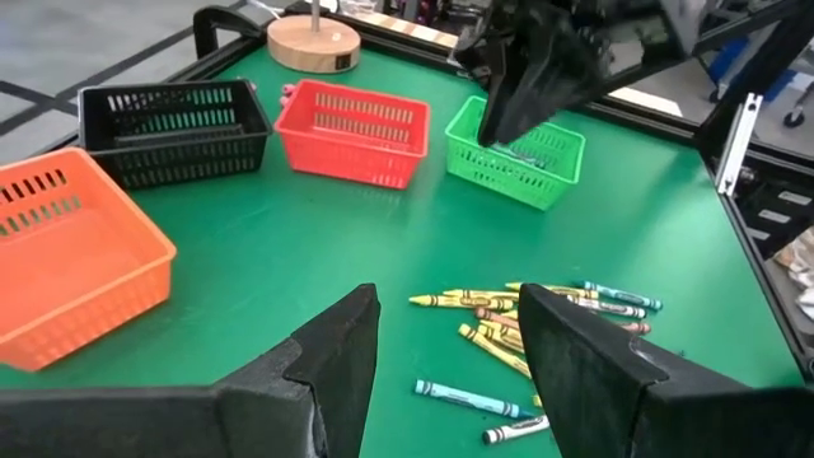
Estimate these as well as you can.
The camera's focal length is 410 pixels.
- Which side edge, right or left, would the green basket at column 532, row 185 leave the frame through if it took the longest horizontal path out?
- left
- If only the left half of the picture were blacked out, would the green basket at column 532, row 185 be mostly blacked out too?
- no
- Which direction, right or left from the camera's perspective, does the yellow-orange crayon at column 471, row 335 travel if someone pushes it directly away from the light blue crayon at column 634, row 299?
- left
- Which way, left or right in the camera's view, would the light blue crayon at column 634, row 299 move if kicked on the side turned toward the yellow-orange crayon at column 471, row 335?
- right
